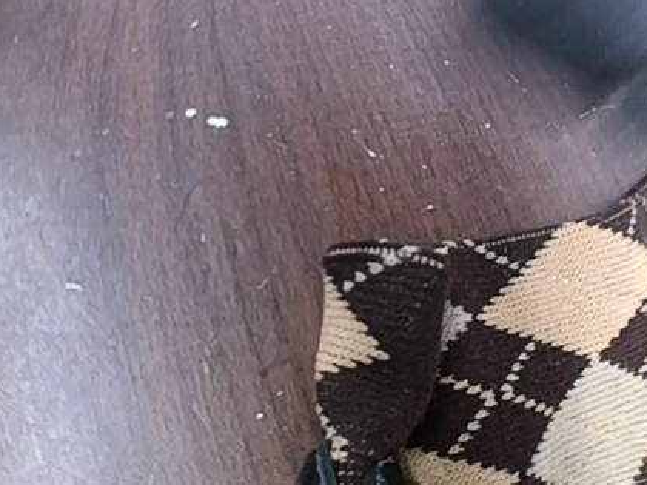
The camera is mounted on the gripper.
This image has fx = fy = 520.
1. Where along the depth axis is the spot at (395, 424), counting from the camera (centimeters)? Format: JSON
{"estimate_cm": 9.9}
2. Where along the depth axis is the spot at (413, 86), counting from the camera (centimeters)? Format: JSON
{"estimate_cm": 13.6}
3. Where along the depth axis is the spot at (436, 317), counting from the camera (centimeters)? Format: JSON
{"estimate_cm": 11.3}
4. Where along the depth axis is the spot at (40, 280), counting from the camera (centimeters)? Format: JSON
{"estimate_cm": 10.2}
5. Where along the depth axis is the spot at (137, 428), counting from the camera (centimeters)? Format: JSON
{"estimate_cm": 9.7}
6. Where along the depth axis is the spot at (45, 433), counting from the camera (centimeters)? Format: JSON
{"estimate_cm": 9.3}
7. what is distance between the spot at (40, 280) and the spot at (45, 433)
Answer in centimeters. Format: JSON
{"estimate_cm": 3.3}
